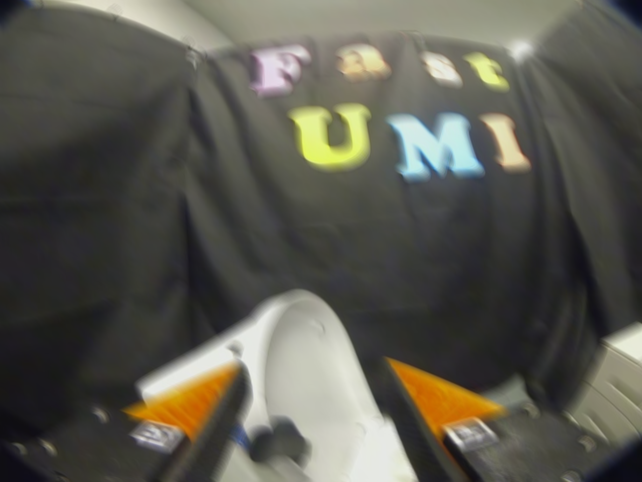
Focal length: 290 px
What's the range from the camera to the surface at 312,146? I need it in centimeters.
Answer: about 112.8 cm
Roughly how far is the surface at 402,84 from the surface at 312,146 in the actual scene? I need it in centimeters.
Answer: about 58.8 cm
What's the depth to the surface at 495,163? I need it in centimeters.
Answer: about 102.5 cm
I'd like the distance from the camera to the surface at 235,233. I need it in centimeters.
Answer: about 107.7 cm
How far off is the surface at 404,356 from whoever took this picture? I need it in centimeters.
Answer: about 99.7 cm
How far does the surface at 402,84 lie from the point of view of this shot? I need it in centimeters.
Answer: about 113.3 cm
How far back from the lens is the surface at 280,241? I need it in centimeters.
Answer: about 107.8 cm
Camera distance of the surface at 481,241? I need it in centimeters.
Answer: about 99.5 cm
